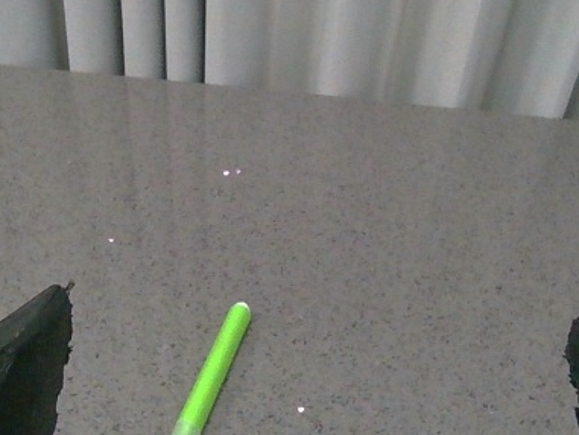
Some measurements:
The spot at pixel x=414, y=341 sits 41.1 centimetres from the camera.
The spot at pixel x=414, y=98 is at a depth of 73.4 centimetres.
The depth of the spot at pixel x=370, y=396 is 37.2 centimetres.
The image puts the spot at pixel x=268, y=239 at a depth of 48.8 centimetres.
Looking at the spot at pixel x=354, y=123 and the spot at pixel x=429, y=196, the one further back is the spot at pixel x=354, y=123.
